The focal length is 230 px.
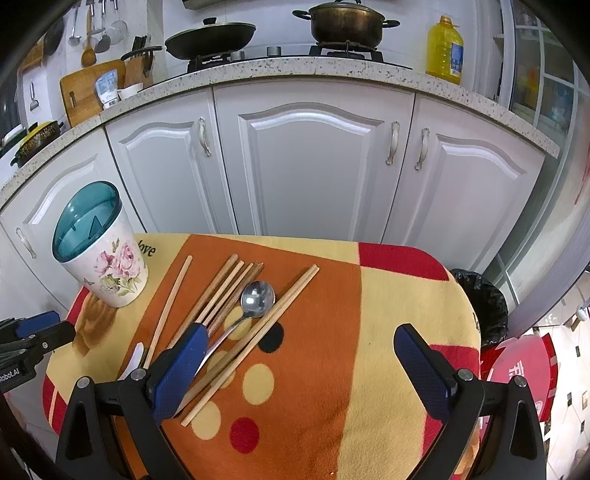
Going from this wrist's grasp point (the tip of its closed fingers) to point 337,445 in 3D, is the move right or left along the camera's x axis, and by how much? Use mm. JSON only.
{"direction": "right", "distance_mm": 35}

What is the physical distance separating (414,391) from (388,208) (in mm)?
484

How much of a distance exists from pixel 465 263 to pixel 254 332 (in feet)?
2.499

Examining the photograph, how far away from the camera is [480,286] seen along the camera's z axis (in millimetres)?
576

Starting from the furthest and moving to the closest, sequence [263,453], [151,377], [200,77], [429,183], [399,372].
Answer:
[429,183], [200,77], [399,372], [263,453], [151,377]

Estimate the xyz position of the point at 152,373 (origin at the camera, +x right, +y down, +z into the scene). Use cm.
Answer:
(-5.3, 4.1, 6.3)

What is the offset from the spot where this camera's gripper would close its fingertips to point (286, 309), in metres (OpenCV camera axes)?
(-0.013, 0.017, 0.121)

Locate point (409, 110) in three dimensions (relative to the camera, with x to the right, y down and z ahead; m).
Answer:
(0.237, -0.319, 0.358)

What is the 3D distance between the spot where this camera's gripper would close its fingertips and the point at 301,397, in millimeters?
105

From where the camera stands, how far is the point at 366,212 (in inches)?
22.98

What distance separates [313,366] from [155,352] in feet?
0.584

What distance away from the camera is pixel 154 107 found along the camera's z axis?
1.357ft

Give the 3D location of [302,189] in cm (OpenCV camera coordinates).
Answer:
(1.2, -18.6, 56.9)

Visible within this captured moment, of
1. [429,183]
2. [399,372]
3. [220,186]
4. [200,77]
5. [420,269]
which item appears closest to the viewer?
[399,372]

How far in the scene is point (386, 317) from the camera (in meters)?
0.238

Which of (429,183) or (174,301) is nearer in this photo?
(174,301)

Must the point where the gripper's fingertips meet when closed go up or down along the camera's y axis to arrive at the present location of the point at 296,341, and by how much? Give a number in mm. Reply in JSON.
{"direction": "down", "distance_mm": 45}

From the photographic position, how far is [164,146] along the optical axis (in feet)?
1.668

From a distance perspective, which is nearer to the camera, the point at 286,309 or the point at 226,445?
the point at 226,445

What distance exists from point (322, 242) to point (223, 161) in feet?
1.298

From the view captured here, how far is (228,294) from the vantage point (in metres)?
0.259

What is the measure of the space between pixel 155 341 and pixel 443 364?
26.8 centimetres

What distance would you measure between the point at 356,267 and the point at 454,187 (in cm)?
42.1

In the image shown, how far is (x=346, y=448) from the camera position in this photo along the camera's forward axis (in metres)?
0.149

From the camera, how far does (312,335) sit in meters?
0.229

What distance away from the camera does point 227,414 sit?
0.171 meters

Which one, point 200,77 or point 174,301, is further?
point 200,77
